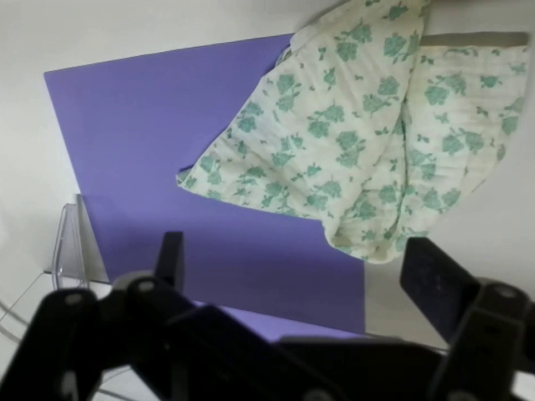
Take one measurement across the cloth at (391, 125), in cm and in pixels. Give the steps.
Actual size ≈ 16.8 cm
Edge pixels: (264, 75), (494, 166)
Size in pixels = √((494 − 264)² + (166 − 75)²) = 247 px
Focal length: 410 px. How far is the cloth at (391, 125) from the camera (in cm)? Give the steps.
Distance = focal length × actual size / size in pixels = 410 × 16.8 / 247 = 27.9 cm
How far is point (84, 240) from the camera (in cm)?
42.0
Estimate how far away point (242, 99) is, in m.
0.329
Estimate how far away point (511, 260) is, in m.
0.350
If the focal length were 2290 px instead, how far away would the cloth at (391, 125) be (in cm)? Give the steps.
Distance = focal length × actual size / size in pixels = 2290 × 16.8 / 247 = 155.8 cm
